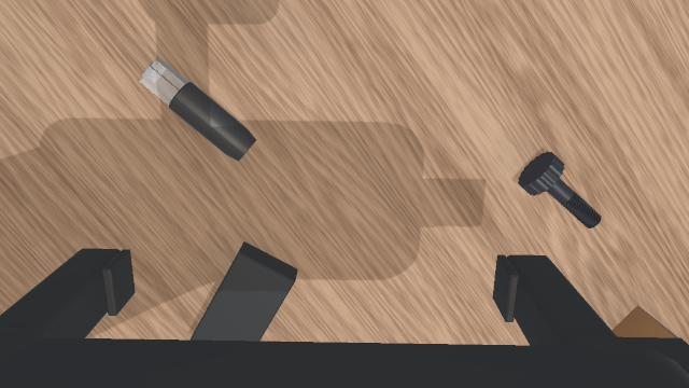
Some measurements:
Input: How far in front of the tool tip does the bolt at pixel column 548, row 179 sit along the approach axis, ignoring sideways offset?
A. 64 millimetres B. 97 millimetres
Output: A
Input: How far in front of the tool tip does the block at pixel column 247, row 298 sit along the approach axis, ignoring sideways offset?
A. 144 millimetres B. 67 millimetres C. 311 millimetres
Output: B
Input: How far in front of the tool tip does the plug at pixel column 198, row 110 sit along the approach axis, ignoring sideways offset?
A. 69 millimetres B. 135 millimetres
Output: A
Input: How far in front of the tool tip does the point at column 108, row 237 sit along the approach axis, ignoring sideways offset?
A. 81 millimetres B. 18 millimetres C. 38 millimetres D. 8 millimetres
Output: A
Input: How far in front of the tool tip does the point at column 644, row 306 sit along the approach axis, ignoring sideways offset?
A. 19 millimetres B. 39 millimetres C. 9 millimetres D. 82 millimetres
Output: D
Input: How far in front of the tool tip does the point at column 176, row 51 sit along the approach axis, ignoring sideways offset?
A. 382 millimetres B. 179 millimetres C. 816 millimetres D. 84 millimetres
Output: D
